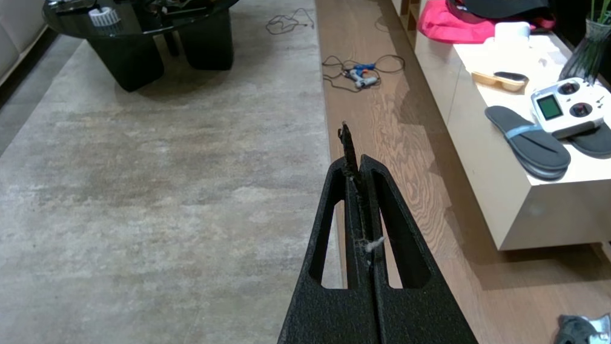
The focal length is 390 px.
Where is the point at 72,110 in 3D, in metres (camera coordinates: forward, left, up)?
(1.925, 1.108, 0.289)

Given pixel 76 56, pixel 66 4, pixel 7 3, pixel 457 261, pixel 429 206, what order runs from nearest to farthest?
pixel 457 261, pixel 429 206, pixel 66 4, pixel 7 3, pixel 76 56

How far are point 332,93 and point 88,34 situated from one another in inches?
41.27

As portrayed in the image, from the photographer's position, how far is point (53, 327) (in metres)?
1.170

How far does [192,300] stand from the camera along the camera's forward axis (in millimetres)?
1196

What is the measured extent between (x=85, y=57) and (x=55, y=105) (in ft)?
1.429

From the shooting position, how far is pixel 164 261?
4.267 ft

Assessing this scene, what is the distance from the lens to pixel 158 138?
174.2cm

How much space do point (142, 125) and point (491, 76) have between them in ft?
4.731

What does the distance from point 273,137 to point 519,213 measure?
3.352 ft

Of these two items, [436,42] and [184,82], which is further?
[184,82]

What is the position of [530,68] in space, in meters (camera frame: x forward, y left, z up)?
(1.199, -0.704, 0.321)

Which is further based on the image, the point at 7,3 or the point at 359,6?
the point at 359,6

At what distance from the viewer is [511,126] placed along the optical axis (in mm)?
1001

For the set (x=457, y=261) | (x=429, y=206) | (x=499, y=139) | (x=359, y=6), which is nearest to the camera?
(x=499, y=139)

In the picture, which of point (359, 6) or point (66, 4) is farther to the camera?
point (359, 6)

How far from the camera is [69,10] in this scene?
5.434 ft

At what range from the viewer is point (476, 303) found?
1.115 meters

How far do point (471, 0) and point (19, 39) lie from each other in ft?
7.067

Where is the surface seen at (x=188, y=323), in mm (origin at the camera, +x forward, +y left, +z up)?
(1148, 344, -444)

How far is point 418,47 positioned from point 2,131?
193.3cm

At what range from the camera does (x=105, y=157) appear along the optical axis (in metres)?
1.677

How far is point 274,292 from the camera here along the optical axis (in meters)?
1.192
